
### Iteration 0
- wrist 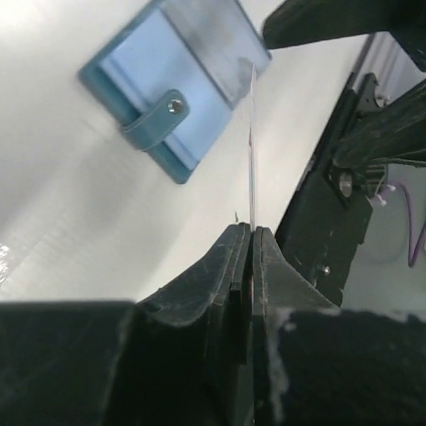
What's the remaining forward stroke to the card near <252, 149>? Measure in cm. 16.1

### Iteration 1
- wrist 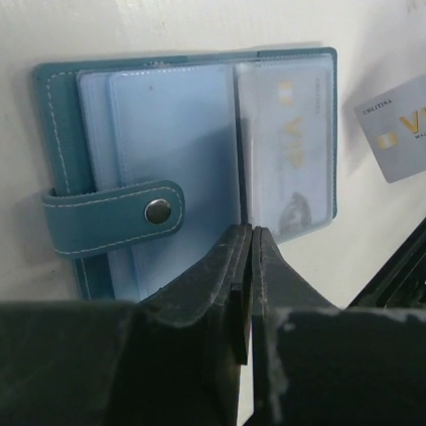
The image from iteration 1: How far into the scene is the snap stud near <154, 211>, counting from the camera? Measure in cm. 13.5
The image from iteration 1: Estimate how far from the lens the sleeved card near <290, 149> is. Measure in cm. 20.4
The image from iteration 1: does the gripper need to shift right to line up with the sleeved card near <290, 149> yep
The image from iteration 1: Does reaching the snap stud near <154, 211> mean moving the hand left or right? left
